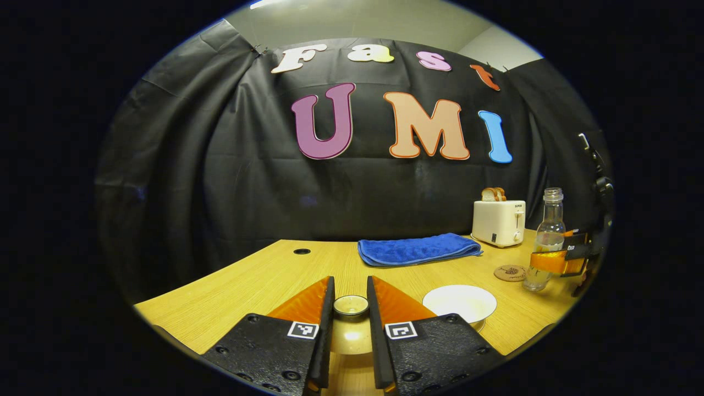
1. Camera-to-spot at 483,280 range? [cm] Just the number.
22.8
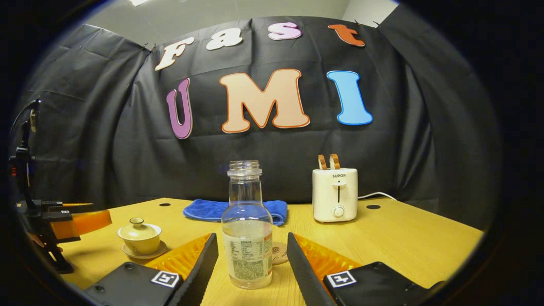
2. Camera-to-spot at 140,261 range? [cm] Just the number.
15.6
